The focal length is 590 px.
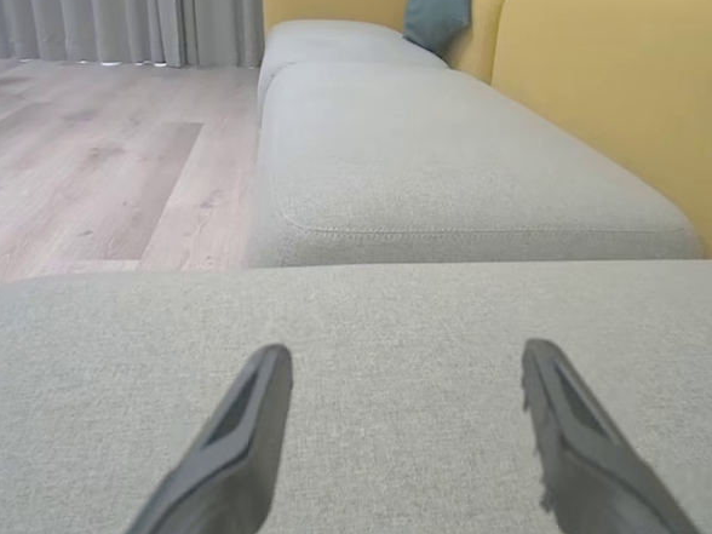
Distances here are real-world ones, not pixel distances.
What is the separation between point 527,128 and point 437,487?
0.851 m

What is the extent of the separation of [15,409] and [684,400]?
14.62 inches

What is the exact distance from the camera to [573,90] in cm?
117.4

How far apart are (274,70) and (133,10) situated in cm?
223.6

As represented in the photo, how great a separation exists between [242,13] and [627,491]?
3893 mm

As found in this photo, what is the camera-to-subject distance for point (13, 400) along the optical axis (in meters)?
0.332

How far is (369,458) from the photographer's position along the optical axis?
0.934 ft

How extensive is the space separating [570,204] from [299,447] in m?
0.548

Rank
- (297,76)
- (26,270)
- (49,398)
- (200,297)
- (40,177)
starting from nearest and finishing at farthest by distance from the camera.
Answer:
(49,398) < (200,297) < (26,270) < (297,76) < (40,177)

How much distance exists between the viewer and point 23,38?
3518 mm

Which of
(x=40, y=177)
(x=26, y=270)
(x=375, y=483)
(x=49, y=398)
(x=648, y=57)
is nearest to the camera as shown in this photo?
(x=375, y=483)

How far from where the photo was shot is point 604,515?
7.0cm

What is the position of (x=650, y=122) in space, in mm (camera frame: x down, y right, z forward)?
(-227, 462, 908)

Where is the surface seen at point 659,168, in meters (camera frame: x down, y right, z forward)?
(-0.150, 0.461, 0.875)

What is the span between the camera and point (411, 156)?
797mm

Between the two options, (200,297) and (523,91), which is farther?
(523,91)

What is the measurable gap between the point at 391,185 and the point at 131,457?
1.646 ft

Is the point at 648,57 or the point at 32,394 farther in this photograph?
the point at 648,57

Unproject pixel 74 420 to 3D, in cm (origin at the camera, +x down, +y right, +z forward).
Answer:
(8.1, -14.6, 31.4)

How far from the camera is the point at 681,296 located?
1.451 ft

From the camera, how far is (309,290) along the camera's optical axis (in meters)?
0.457

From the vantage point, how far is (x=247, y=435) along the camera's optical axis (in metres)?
0.080

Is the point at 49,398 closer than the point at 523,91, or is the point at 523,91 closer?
the point at 49,398
